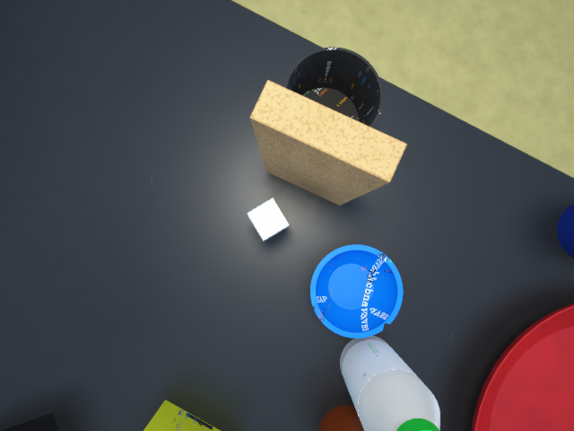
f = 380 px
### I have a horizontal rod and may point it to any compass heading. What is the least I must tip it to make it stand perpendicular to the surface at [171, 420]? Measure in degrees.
About 0°.

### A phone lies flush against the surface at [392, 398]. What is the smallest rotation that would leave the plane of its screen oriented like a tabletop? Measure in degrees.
About 66°.

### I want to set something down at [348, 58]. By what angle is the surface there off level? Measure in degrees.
About 89°.

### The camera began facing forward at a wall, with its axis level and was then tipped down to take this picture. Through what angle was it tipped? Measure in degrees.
About 88°.

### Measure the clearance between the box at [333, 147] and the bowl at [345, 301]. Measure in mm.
About 37 mm.

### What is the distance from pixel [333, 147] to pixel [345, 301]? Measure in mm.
About 202 mm.

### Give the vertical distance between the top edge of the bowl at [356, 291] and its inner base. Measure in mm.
About 27 mm.

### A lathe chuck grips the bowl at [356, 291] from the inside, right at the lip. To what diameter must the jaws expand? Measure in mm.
About 71 mm.

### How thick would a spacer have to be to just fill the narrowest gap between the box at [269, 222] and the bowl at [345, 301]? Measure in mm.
About 40 mm.

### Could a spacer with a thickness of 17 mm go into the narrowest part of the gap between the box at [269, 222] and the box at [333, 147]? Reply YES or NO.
YES.

